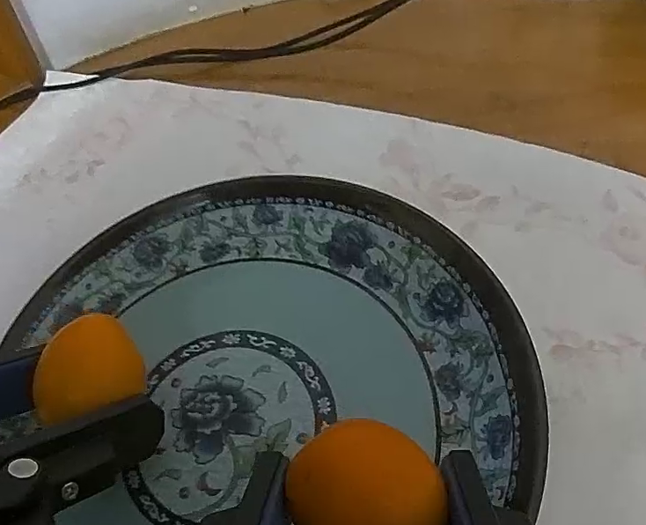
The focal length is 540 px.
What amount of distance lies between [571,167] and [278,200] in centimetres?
11.8

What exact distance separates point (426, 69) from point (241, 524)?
0.250m

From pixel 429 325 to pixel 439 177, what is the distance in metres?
0.079

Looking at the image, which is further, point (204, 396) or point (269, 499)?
point (204, 396)

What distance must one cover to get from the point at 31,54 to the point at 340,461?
40.3 centimetres

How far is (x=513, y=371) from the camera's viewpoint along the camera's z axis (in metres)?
0.133

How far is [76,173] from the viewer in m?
0.261

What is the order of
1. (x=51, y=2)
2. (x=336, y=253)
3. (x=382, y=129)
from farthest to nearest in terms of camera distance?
1. (x=51, y=2)
2. (x=382, y=129)
3. (x=336, y=253)

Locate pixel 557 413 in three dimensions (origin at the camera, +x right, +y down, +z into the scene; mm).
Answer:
(66, 42, 139)

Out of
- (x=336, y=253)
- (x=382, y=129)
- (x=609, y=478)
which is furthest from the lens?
(x=382, y=129)

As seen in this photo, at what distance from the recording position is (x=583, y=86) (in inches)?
9.71

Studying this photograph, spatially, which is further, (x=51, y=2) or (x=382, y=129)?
(x=51, y=2)

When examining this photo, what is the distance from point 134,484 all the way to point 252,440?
39mm

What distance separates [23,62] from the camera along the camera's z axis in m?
0.356

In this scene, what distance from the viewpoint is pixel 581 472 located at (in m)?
0.127

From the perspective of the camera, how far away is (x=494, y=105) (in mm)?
245

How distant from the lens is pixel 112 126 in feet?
0.938

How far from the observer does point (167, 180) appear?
0.793 ft

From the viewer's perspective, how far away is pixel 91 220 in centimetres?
23.1

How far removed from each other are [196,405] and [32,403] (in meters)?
0.052

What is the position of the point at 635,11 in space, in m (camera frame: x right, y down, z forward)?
(0.205, -0.179, 0.297)

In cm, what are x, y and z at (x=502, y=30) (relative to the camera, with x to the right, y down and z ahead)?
(10.3, -14.2, 29.3)

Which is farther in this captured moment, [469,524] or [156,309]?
[156,309]
